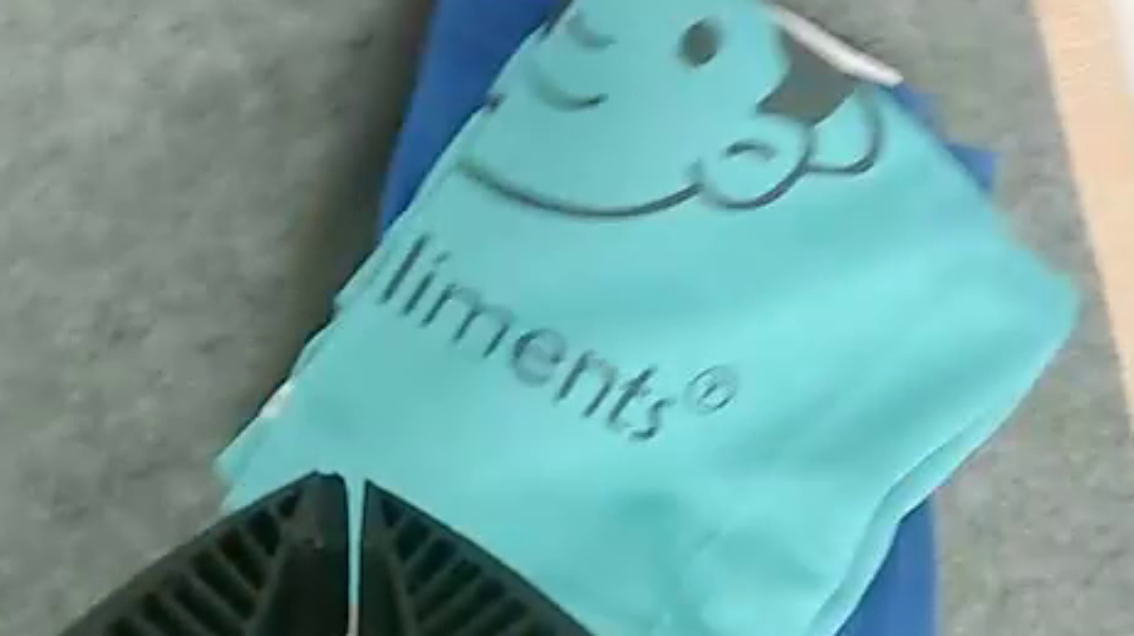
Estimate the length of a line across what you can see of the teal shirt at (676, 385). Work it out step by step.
True span ≈ 13.3 cm
Edge pixels: (425, 189), (884, 547)
Span in pixels = √((884 − 425)² + (547 − 189)²) = 582 px
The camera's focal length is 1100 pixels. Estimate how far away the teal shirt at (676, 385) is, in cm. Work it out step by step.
Distance = focal length × true span ÷ span in pixels = 1100 × 13.3 ÷ 582 = 25.1 cm
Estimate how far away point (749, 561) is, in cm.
25.3
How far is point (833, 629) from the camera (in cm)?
25.5
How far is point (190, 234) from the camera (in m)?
0.291
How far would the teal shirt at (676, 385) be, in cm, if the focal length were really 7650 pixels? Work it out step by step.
Distance = focal length × true span ÷ span in pixels = 7650 × 13.3 ÷ 582 = 174.8 cm
